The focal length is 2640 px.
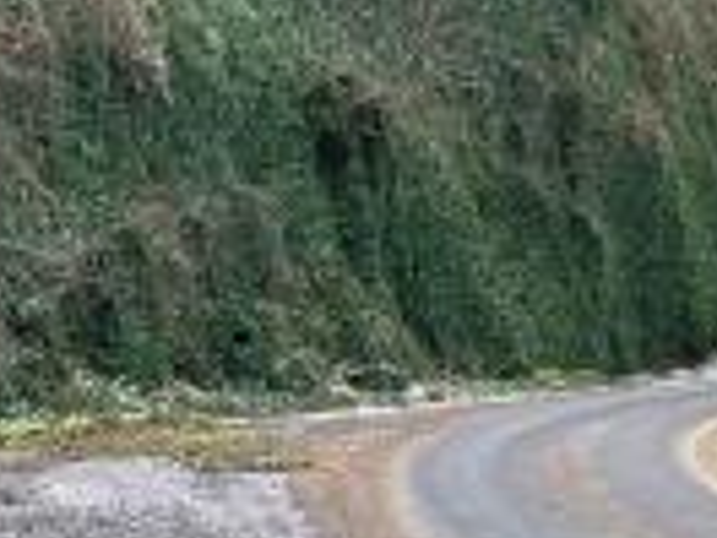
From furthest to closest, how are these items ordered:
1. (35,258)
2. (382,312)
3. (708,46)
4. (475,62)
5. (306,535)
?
(708,46), (475,62), (382,312), (35,258), (306,535)

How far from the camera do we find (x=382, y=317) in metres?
35.6

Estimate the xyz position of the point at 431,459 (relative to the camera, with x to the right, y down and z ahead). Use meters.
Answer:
(0.60, 1.54, 21.46)

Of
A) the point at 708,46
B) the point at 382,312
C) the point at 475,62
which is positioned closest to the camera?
the point at 382,312

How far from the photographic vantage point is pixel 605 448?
2299 centimetres

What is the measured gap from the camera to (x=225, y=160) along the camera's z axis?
33757mm

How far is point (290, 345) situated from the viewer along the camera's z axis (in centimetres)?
3283

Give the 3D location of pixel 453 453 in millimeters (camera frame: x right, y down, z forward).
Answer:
(797, 1543, 22086)

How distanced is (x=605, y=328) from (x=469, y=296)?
548 centimetres

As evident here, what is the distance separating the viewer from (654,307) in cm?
4611

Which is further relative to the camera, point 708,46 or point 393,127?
point 708,46

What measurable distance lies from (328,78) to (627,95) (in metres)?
11.7

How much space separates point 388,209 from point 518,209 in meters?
4.88

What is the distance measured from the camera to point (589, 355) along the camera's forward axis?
42.5 meters

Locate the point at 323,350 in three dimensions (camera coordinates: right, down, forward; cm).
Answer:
(-43, 103, 3353)

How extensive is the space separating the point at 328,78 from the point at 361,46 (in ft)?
8.51

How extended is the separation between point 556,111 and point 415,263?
25.9 ft

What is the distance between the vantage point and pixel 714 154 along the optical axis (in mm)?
51330

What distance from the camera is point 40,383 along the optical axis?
2802cm

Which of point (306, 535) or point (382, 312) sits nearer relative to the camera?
point (306, 535)

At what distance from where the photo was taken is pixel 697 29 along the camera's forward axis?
54.0m

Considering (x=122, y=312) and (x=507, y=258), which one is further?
(x=507, y=258)

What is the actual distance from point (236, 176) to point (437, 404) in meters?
5.00
